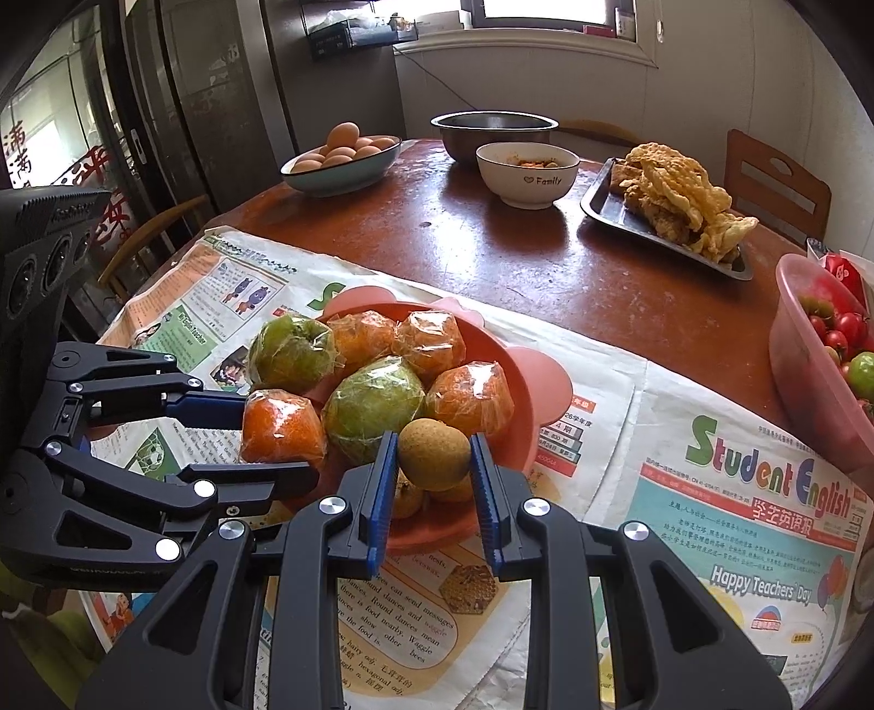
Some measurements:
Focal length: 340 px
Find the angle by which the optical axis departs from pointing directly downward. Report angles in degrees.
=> About 41°.
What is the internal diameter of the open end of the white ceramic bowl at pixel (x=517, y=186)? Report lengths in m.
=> About 0.11 m.
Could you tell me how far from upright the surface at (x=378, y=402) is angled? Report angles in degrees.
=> About 79°.
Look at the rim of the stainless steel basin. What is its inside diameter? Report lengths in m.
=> About 0.17 m.
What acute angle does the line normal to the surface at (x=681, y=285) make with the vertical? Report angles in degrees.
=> About 0°.
